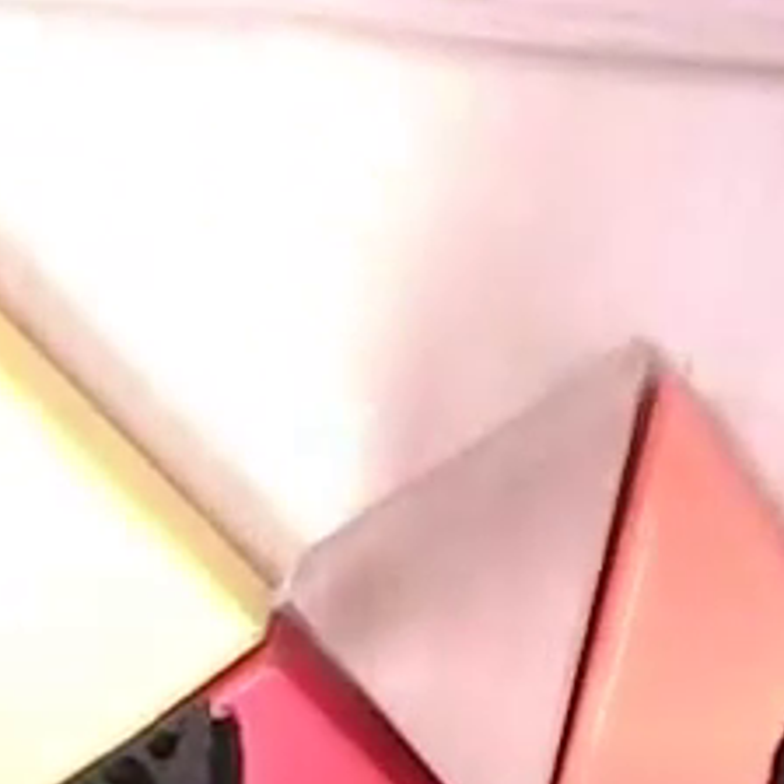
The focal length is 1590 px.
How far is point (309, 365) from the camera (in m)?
0.133
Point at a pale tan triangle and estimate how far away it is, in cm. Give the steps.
Location: (453, 603)
Edges: (320, 546), (592, 611)
Span in the image = sqrt((592 - 320)^2 + (611 - 546)^2) = 280 px
Actual span: about 2.4 cm
Distance from the camera = focal length * actual span / span in the image = 1590 * 2.4 / 280 = 13.6 cm
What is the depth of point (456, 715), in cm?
14.3
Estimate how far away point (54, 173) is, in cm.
12.7
